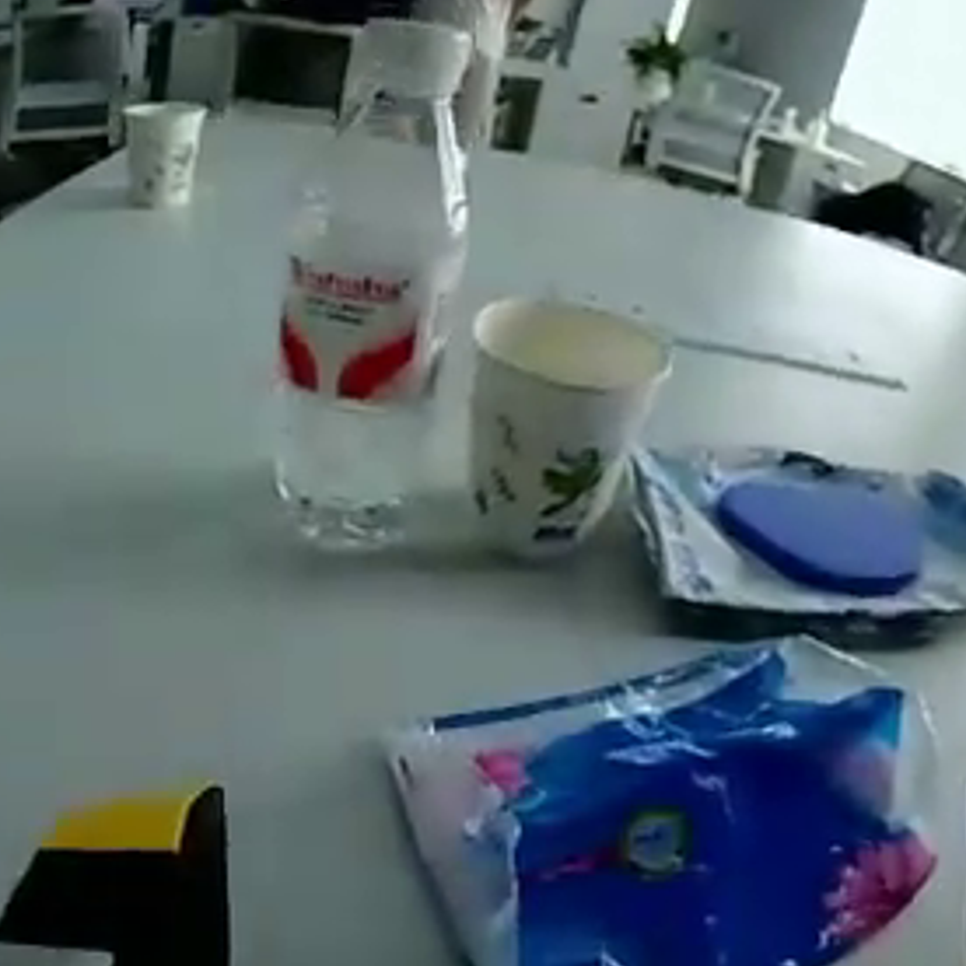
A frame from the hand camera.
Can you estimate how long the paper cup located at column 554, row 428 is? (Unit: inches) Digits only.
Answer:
3.6
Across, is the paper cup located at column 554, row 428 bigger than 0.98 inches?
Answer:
Yes.
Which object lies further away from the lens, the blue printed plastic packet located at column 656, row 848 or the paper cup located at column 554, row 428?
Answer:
paper cup
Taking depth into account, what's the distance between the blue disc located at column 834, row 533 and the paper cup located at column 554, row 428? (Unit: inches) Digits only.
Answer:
6.1
